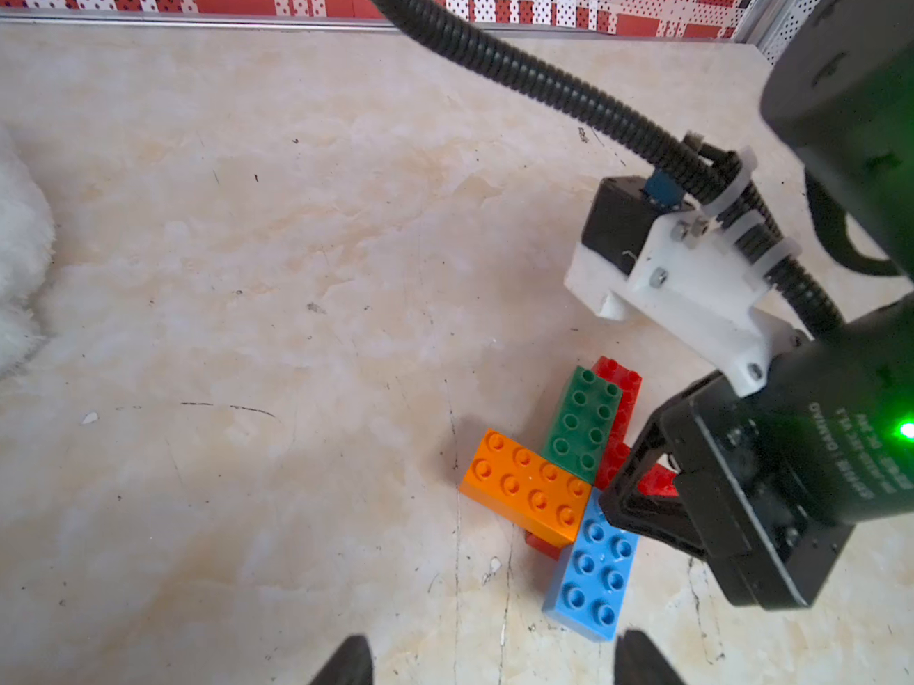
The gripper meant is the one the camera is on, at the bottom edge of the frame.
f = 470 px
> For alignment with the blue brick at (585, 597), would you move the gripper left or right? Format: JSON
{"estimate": "right"}
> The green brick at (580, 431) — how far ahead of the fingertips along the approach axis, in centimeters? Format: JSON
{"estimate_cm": 16.3}
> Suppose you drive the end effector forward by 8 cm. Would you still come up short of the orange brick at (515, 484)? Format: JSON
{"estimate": true}
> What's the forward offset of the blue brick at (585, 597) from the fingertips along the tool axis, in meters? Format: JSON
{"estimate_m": 0.094}
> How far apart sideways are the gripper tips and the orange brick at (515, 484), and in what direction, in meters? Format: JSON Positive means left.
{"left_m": -0.013}
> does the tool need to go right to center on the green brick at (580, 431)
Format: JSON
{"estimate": true}
